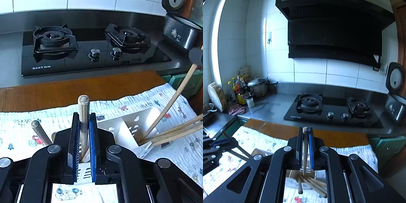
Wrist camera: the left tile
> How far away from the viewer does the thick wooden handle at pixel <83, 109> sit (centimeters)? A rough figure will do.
About 10 centimeters from the camera.
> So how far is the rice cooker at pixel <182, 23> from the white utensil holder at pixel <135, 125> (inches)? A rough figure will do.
Estimated: 32 inches.
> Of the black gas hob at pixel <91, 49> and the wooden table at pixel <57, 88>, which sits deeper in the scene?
The black gas hob is more distant.
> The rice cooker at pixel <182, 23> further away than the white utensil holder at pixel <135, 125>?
Yes.
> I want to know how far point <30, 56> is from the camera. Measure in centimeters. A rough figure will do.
It's roughly 62 centimeters from the lens.
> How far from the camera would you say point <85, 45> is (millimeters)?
Close to 758 millimeters.
